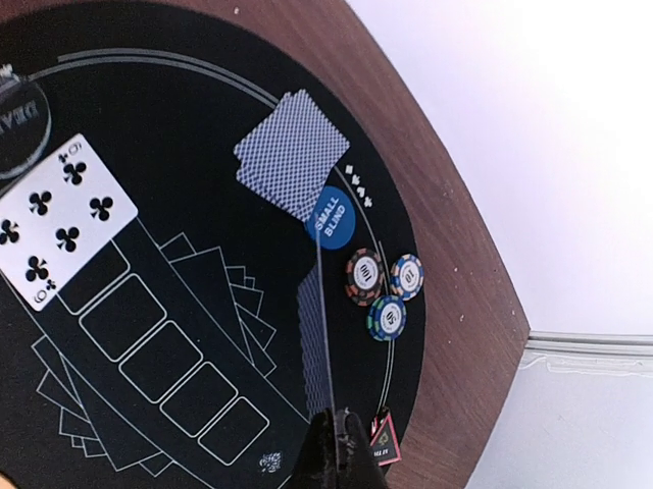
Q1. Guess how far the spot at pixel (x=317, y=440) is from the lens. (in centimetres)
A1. 7.3

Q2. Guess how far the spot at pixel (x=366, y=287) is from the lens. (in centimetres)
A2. 27.8

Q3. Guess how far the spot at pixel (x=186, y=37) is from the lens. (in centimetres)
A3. 20.0

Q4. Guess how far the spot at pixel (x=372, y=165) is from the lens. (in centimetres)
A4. 30.1

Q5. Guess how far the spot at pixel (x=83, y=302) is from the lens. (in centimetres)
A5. 15.7

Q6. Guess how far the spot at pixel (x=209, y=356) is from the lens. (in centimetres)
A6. 20.1

